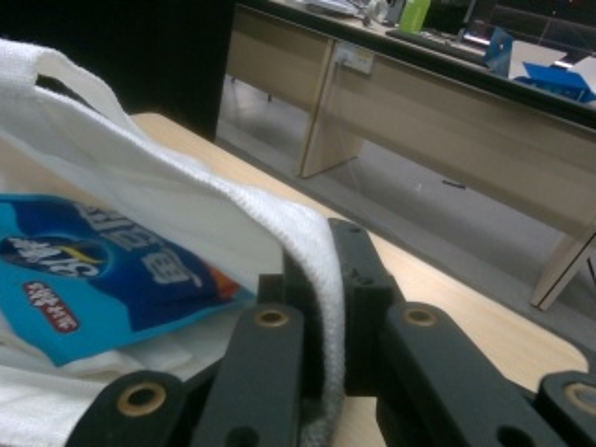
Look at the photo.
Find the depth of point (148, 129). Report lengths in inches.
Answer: 28 in.
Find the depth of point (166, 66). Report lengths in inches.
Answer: 52 in.
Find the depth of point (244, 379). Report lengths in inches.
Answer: 2 in.
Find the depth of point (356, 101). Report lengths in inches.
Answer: 72 in.
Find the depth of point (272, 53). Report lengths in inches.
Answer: 76 in.
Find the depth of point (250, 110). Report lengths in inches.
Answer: 107 in.
